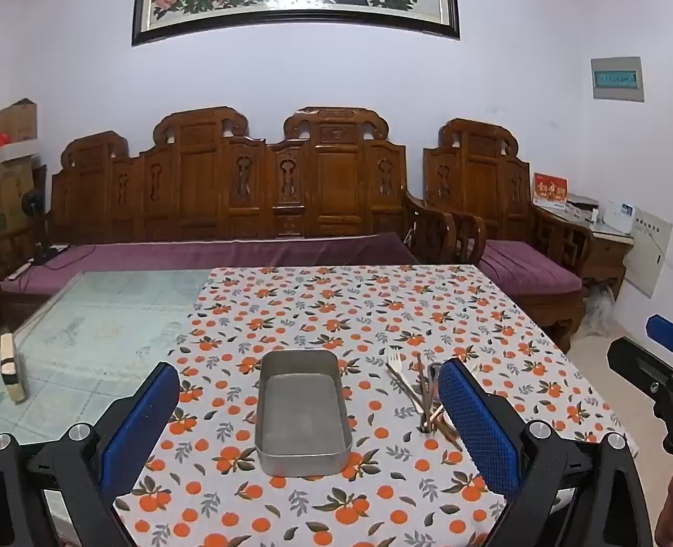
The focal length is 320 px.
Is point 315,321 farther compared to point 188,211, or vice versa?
point 188,211

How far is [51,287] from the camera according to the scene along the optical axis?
0.94 m

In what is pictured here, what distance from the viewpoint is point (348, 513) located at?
1.012 feet

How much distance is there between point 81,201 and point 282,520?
1.95 m

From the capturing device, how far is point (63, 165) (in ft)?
4.40

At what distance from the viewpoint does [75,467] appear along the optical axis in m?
0.04

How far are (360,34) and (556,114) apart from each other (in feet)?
4.32

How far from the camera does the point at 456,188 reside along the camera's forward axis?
1.60m

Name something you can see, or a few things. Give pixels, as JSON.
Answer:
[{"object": "glass-topped table", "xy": [101, 325]}]

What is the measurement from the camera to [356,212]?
1.58 metres

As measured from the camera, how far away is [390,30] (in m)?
1.32

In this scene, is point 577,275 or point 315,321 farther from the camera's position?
point 577,275

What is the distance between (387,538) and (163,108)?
189.4 cm

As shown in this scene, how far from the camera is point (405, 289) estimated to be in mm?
851

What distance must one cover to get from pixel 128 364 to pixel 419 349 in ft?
1.92

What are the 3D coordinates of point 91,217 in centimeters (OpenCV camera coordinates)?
(-140.0, -32.8, 143.1)

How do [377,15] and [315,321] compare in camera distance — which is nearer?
[315,321]

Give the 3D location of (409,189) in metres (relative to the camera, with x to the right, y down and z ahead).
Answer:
(0.397, -0.449, 1.655)
